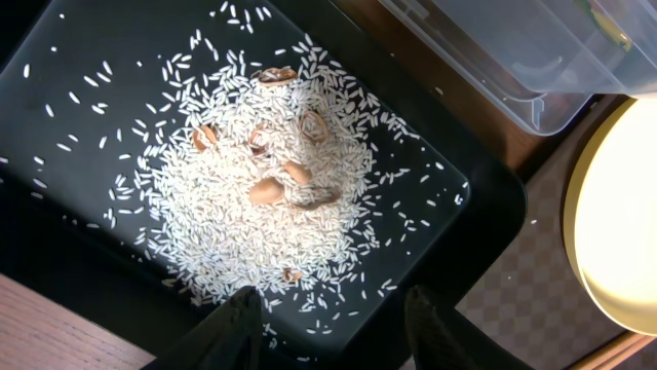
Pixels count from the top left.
Question: What distance is the point at [274, 250] from the camera at (centimeters)? Round it. Return JSON.
Answer: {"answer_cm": 20}

Question: What distance is the point at [214, 131] from the camera at (centimeters)? Round it. Return JSON.
Answer: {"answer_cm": 18}

Question: What distance is the point at [436, 342] from the camera at (centimeters)? Round it. Return JSON.
Answer: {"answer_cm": 7}

Question: What distance is the point at [78, 270] from the camera at (centimeters)? Round it. Return JSON.
Answer: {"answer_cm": 17}

Question: What distance is the point at [619, 284] from the camera at (centimeters)? Round it. Return JSON.
Answer: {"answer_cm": 24}

Question: What distance is the point at [159, 320] from the camera at (centimeters)? Round it. Return JSON.
Answer: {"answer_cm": 18}

